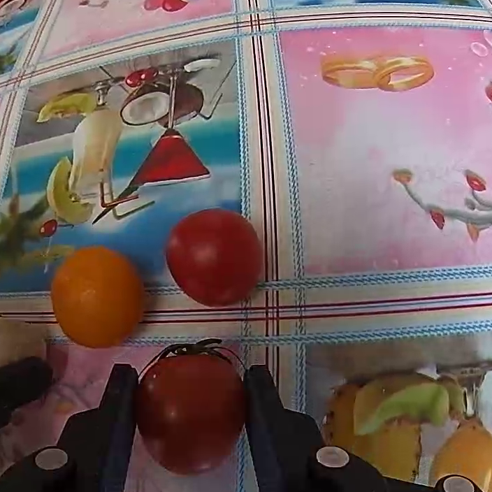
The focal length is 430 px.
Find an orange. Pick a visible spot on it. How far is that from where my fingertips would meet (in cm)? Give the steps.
Where the fingertips would meet: pixel (191, 384), depth ≈ 12.9 cm
Orange: pixel (96, 285), depth ≈ 13.8 cm
Ahead = object depth - fingertip depth = 13.8 - 12.9 = 0.9 cm
Right of the fingertips ≈ -3.1 cm
Down from the fingertips ≈ -3.0 cm
Total distance = sqrt(ahead^2 + right^2 + down^2) = sqrt(0.9^2 + (-3.1)^2 + (-3.0)^2) = 4.4 cm
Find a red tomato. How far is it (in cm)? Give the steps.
Position in the image: (212, 250)
Edge pixels: (195, 212), (235, 303)
Apparent size = sqrt((235 - 195)^2 + (303 - 212)^2) = 99 px
Real size ≈ 3.2 cm
Depth = focal length * real size / apparent size = 430 * 3.2 / 99 = 13.9 cm
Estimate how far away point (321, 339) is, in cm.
14.1
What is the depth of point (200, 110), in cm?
18.7
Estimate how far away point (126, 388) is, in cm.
10.8
